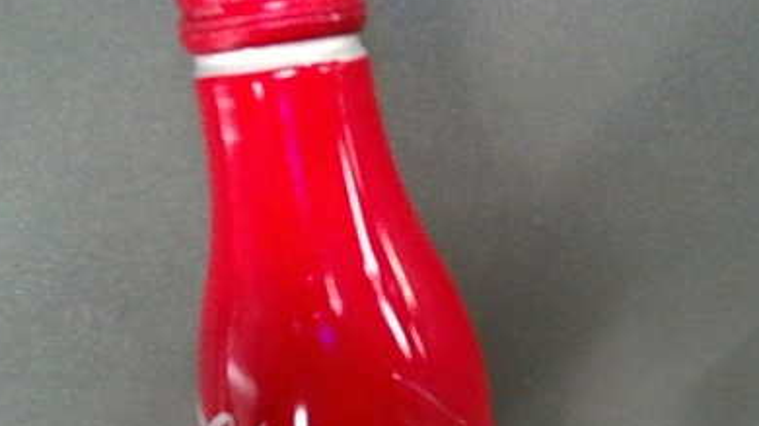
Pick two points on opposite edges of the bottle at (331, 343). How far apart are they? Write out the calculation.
Real size ≈ 4.5 cm
Endpoints: (199, 360), (469, 326)
Size in pixels = √((469 - 199)² + (360 - 326)²) = 272 px
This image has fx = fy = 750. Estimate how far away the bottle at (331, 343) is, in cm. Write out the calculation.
Distance = focal length × real size / size in pixels = 750 × 4.5 / 272 = 12.4 cm
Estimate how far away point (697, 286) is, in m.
0.165
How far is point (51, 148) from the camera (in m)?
0.143
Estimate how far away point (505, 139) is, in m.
0.150
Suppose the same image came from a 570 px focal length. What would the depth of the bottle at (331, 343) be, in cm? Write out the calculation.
Distance = focal length × real size / size in pixels = 570 × 4.5 / 272 = 9.4 cm
